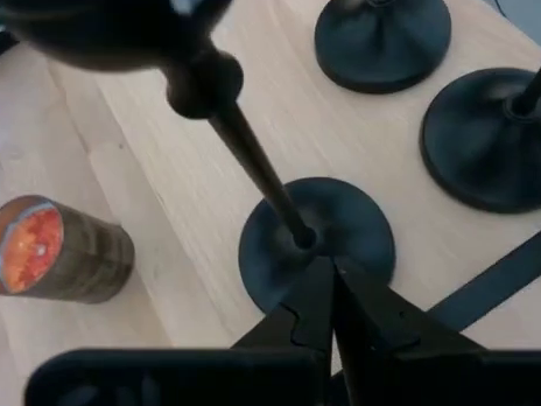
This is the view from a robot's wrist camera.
The distance from the camera to the point at [376, 295] is 8 centimeters.
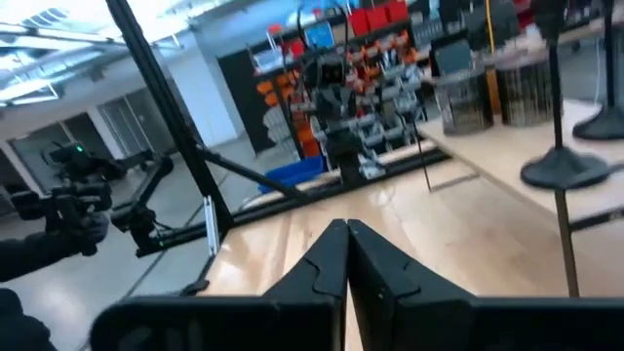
The distance from the camera to the point at [452, 159] is 78 centimeters.
